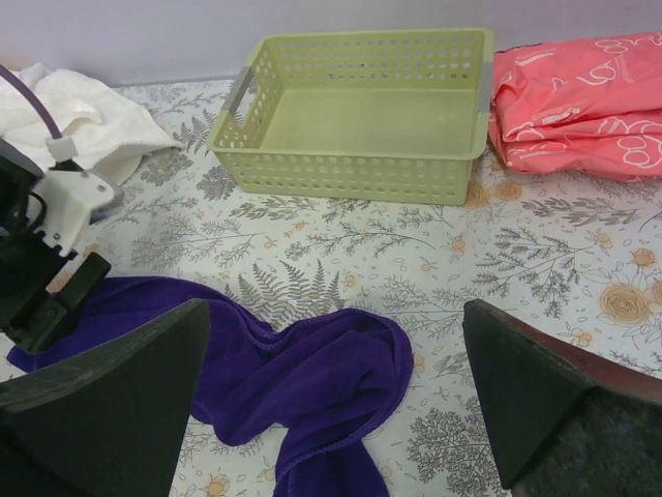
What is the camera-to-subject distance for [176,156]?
2.038 feet

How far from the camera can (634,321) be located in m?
0.383

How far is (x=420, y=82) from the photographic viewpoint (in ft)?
1.906

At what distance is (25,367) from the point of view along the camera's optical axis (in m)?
0.472

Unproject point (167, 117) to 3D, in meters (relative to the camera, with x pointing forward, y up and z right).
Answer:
(0.675, 0.196, -0.245)

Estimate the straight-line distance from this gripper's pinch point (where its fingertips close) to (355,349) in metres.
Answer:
0.232

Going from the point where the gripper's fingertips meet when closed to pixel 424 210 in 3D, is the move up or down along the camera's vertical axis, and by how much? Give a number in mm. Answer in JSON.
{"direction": "up", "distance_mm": 60}

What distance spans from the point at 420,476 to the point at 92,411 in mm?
332

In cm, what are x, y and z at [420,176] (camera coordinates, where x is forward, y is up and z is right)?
(45.0, 7.2, 9.0)

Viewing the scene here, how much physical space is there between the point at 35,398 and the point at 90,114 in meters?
0.710

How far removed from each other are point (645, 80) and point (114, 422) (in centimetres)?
52.0

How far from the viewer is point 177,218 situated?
557 millimetres

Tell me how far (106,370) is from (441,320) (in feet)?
1.200

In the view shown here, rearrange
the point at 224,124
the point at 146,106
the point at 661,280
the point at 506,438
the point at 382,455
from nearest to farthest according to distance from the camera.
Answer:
1. the point at 506,438
2. the point at 382,455
3. the point at 661,280
4. the point at 224,124
5. the point at 146,106

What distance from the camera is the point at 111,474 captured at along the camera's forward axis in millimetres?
87

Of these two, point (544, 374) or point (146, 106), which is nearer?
point (544, 374)

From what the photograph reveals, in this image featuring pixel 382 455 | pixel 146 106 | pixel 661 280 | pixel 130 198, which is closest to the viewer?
pixel 382 455

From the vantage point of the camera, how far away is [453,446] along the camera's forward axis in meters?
0.359

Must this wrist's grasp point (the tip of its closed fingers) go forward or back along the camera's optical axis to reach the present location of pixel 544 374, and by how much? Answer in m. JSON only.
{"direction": "back", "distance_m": 0.059}

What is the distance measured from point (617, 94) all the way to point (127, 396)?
49.1 cm

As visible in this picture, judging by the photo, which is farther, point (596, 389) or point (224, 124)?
point (224, 124)

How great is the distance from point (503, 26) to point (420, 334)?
17.09 inches

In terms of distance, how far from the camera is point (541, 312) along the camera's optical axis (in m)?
0.404

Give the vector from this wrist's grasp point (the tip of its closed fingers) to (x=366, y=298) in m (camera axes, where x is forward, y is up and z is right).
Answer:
(0.297, -0.031, 0.035)

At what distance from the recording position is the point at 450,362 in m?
0.395

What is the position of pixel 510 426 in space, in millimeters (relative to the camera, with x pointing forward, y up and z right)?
(108, -44, 44)

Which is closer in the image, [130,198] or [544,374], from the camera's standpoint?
[544,374]
